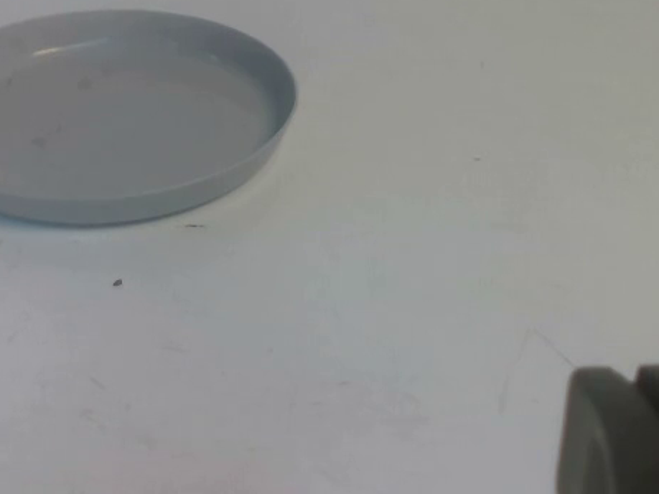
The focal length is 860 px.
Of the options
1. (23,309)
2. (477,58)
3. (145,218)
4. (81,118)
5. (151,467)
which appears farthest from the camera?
(477,58)

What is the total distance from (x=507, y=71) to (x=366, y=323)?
20.3 centimetres

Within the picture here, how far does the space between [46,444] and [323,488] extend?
0.273ft

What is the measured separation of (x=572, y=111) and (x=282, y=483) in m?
0.254

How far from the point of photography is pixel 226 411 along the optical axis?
0.268 m

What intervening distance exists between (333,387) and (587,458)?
18.6 cm

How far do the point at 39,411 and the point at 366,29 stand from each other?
29.5 centimetres

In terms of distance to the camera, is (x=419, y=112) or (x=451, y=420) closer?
(x=451, y=420)

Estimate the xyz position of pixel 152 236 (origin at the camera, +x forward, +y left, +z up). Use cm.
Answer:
(33.2, 6.8, 0.4)

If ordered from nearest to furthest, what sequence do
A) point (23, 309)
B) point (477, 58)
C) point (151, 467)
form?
point (151, 467), point (23, 309), point (477, 58)

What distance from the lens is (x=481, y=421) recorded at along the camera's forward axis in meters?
0.273

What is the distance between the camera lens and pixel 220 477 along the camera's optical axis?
0.249 meters

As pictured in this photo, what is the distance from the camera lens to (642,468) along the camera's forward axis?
8.9cm

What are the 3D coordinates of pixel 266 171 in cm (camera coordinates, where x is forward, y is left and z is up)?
(36.9, 2.7, 3.2)

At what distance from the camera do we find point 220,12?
484 millimetres

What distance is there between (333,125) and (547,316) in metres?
0.142

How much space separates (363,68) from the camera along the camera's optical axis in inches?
17.48

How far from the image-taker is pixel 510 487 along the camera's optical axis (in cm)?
25.5

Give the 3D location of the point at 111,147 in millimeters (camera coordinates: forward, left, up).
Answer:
(371, 94, 43)

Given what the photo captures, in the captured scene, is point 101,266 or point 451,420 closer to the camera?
point 451,420

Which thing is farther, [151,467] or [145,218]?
[145,218]

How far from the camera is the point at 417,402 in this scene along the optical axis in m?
0.276

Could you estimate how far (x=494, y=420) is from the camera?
273 mm
